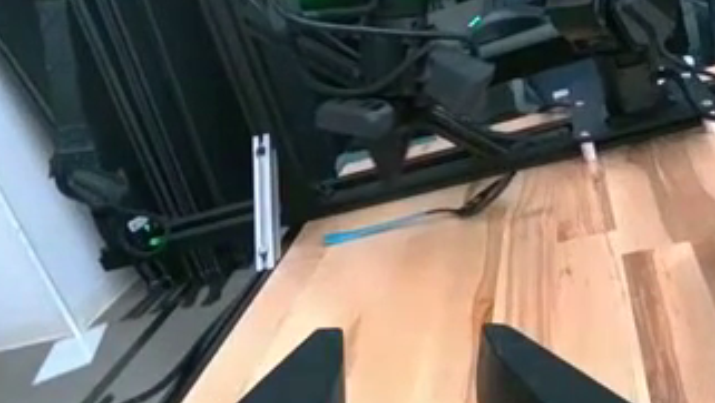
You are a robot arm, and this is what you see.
Along the viewing direction, how far away is the spot at (x=348, y=132)?
Options: 225 cm | 93 cm | 144 cm | 60 cm
60 cm
How much distance lies between the spot at (x=422, y=72) and the spot at (x=281, y=399), point to point?
Options: 55 cm | 109 cm | 216 cm
55 cm
Depth reading at the spot at (x=522, y=277)?
Options: 25 cm | 53 cm
53 cm
i need the depth for the spot at (x=422, y=72)
Options: 109 cm | 61 cm
61 cm
Camera-wise, the spot at (x=713, y=7) or the spot at (x=281, y=399), which is closer?
Options: the spot at (x=713, y=7) | the spot at (x=281, y=399)
the spot at (x=281, y=399)
